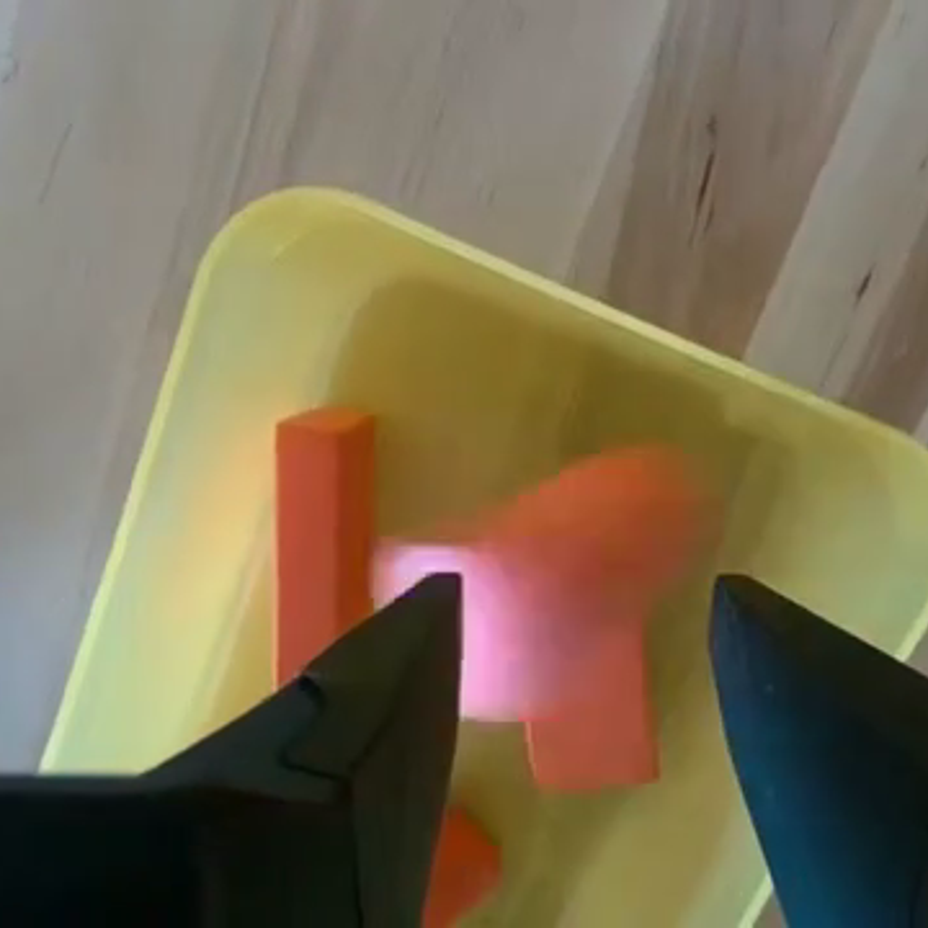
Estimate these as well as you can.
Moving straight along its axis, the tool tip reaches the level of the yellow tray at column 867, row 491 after 9 centimeters.
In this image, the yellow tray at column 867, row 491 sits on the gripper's right.
